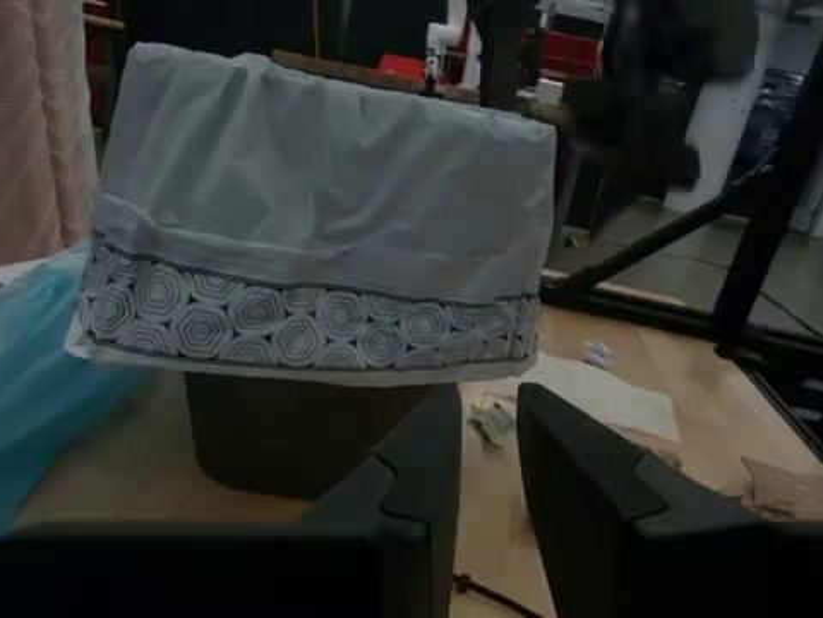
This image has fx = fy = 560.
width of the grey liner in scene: 0.125 metres.
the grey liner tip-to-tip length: 0.191 metres.
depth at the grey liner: 0.232 metres.
